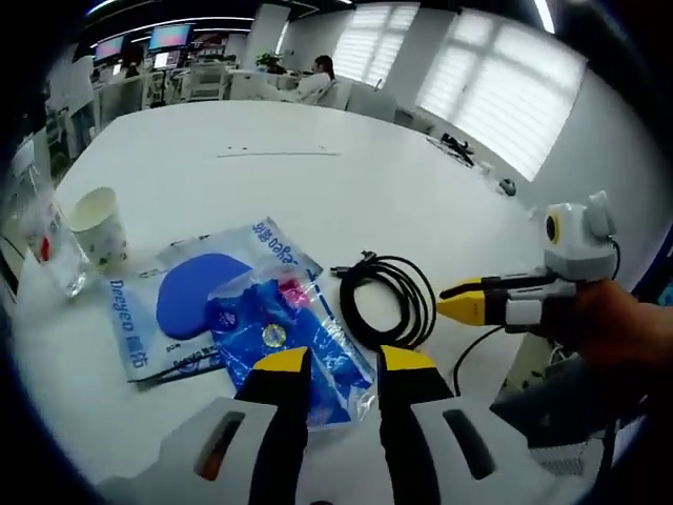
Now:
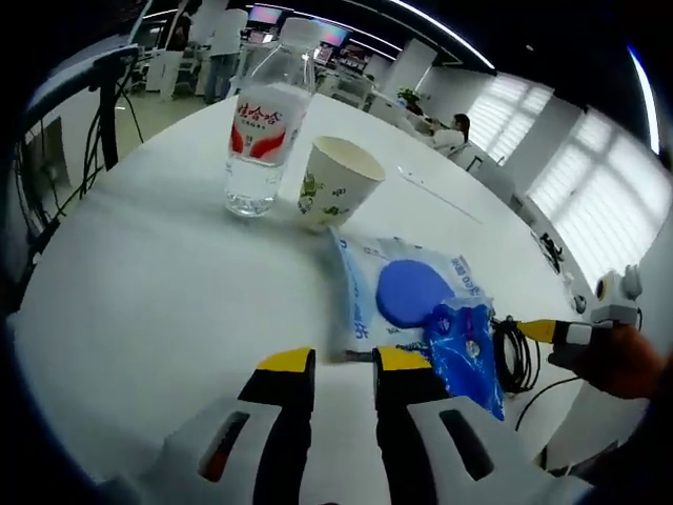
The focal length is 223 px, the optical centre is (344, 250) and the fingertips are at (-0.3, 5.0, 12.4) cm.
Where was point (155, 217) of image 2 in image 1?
out of view
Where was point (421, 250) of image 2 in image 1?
[207, 239]
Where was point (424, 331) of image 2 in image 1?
[212, 334]
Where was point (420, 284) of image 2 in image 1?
[201, 281]
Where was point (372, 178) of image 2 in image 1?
[98, 223]
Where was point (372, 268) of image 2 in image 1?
[152, 290]
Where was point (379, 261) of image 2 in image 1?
[158, 278]
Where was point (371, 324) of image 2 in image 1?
[152, 348]
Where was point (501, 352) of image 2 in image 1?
[352, 311]
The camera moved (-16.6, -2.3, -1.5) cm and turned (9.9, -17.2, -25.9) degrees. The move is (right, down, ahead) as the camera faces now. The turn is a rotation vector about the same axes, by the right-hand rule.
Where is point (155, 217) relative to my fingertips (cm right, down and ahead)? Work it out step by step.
Same point in image 1: out of view, so can't triangulate
Depth ≈ 14.9 cm
Right of the camera ≈ -17.5 cm
Down from the camera ≈ -3.1 cm
From the fingertips = (right, down, depth) − fingertips = (-17.5, -3.1, 14.9) − (-0.3, 5.0, 12.4) = (-17.2, -8.1, 2.5) cm
Is that point where the fingertips would close? no
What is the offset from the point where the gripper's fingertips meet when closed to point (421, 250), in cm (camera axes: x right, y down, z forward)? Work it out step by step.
Same point in image 1: (207, 239)
Lens distortion: too large to triangulate
Depth ≈ 26.4 cm
Right of the camera ≈ 9.5 cm
Down from the camera ≈ 0.0 cm
From the fingertips = (right, down, depth) − fingertips = (9.5, 0.0, 26.4) − (-0.3, 5.0, 12.4) = (9.8, -5.0, 14.0) cm
Is that point where the fingertips would close? no
